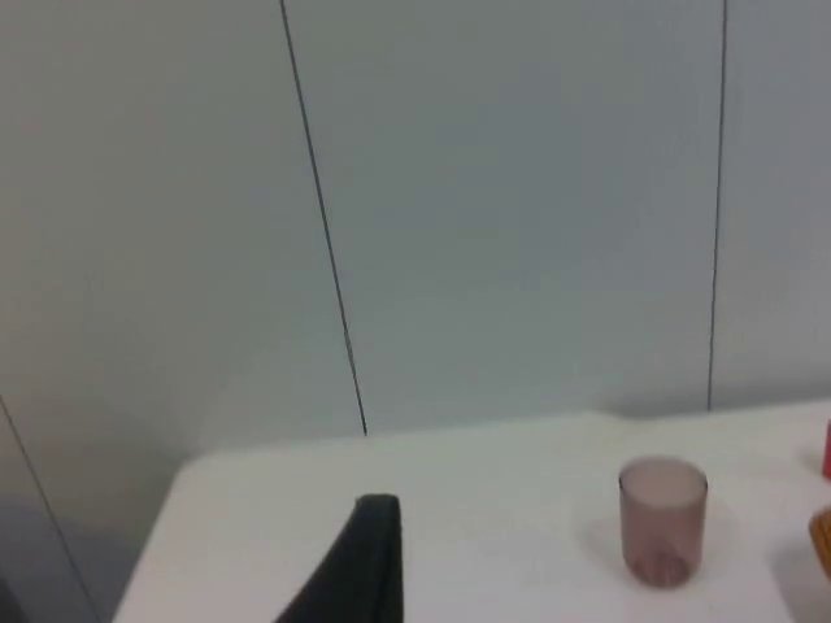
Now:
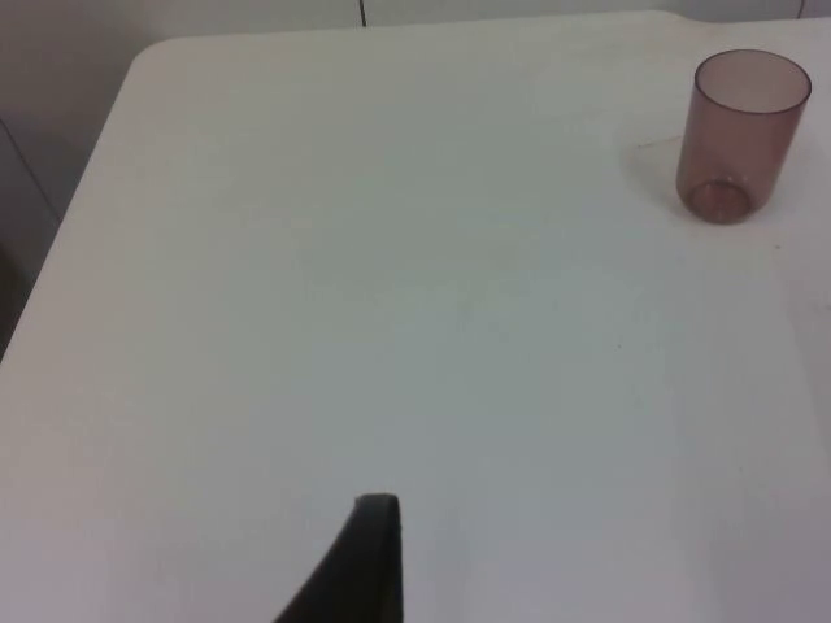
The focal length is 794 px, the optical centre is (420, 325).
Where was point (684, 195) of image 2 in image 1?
[632, 564]
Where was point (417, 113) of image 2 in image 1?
[411, 505]
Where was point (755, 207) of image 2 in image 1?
[691, 571]
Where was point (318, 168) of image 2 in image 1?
hidden
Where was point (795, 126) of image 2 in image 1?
[701, 512]
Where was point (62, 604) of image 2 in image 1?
out of view
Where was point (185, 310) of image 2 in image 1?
out of view
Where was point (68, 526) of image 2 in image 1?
out of view
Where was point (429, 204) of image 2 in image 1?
[426, 586]
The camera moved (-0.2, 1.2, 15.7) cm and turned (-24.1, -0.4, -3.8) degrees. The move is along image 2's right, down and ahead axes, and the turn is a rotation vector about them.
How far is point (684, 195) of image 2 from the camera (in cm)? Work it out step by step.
In image 1: (632, 564)
Lens distortion: small
Corrected for the turn = (632, 564) rotated by (24.1, 0.4, 3.8) degrees = (625, 236)
Disparity in x = 625 - 684 = -59 px
Pixels from centre = 625 - 420 = 205 px
Depth = (focal length × move right - pixels from centre × move ahead) / disparity = (794 × (-0.2) - 205 × 15.7) / (-59) = (-158.8 - 3218.5) / (-59) = -3377.3 / (-59) = 57.2 cm
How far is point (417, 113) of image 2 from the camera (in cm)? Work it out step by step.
In image 1: (411, 505)
Lens distortion: small
Corrected for the turn = (411, 505) rotated by (24.1, 0.4, 3.8) degrees = (416, 165)
Disparity in y = 165 - 113 = 52 px
Pixels from centre = 165 - 325 = -160 px
Depth = (focal length × move down - pixels from centre × move ahead) / disparity = (794 × 1.2 - (-160) × 15.7) / 52 = (952.8 - (-2512)) / 52 = 3464.8 / 52 = 66.6 cm
